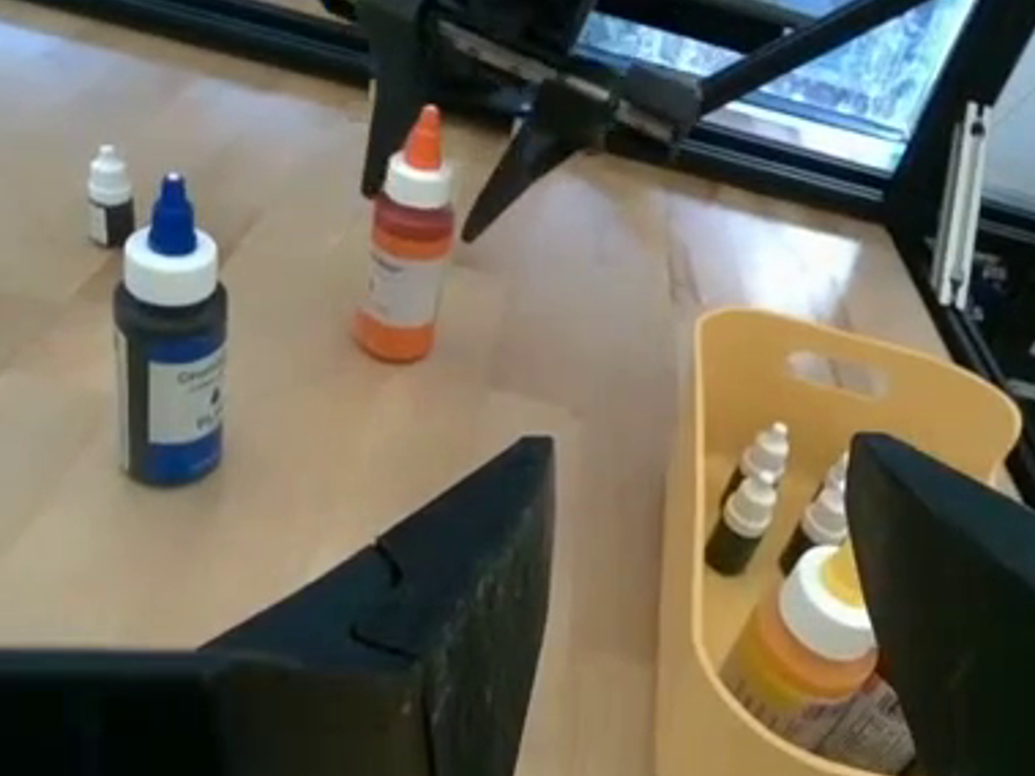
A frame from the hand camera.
Width of the red-labelled bottle near [413, 203] greater than 8 cm? Write 1 for yes and 0 for no.
=> 0
Report the longest visible dimension of the red-labelled bottle near [413, 203]. Measure in cm. Answer in a sentence.
=> It's 11.7 cm long.
the yellow plastic bin or the red-labelled bottle near [413, 203] nearer to camera
Answer in a sentence.
=> The yellow plastic bin is nearer.
Estimate the distance from the camera to the blue bottle near [170, 299]. Measure in cm. Tell me briefly.
=> Roughly 28.1 cm from the viewpoint.
